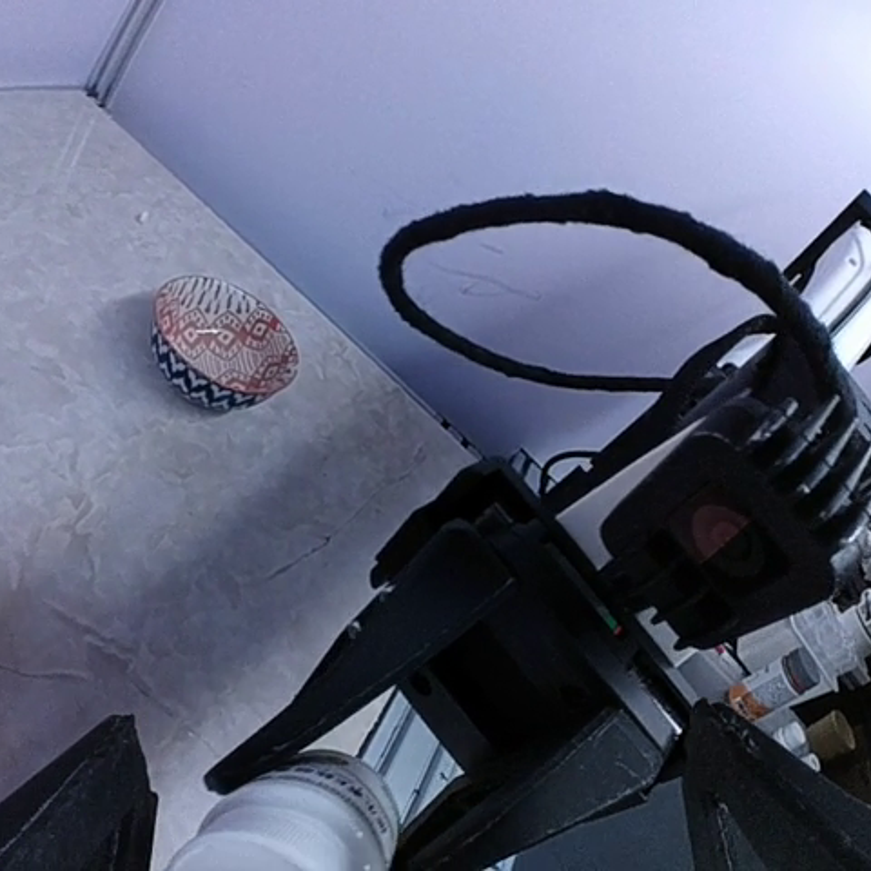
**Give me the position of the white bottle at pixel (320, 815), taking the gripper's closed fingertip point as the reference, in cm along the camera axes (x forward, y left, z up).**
(-0.6, 1.5, -0.9)

